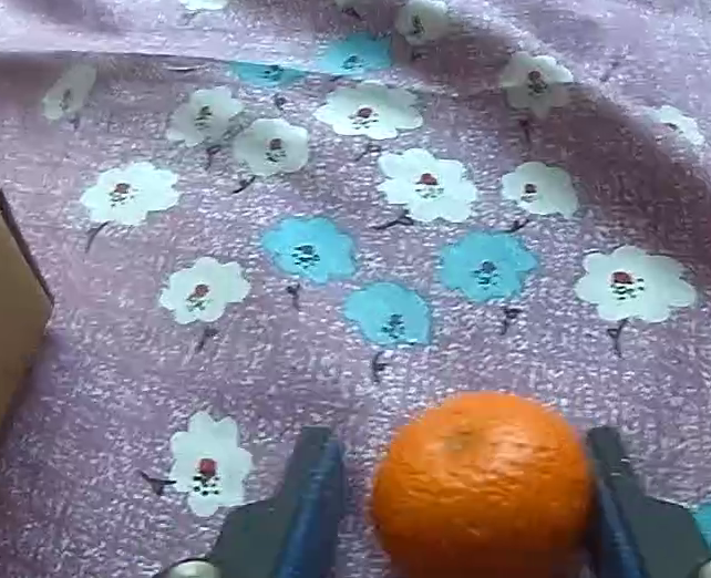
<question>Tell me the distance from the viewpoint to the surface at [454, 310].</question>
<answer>approx. 14.9 centimetres</answer>
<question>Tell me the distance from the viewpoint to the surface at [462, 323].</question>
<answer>approx. 14.7 centimetres</answer>
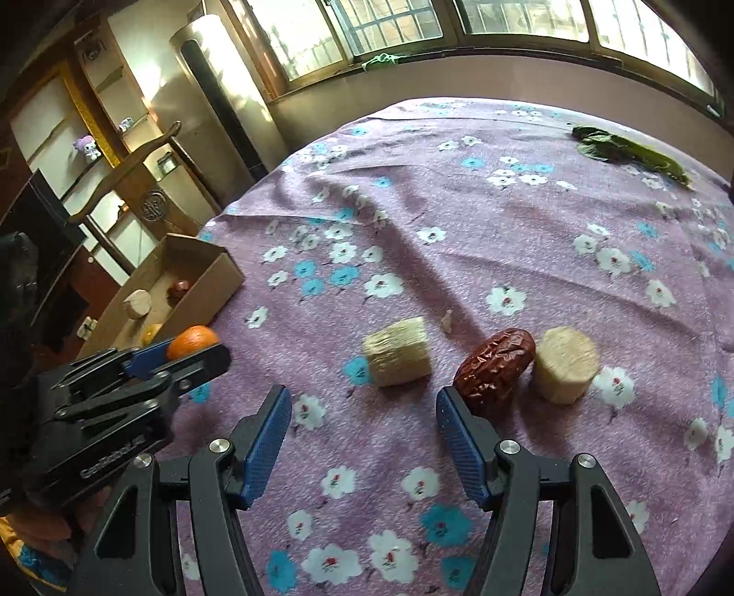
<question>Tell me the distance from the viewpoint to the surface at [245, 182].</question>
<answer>approx. 172.3 centimetres</answer>
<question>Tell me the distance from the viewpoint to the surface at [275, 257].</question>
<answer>approx. 25.9 centimetres</answer>
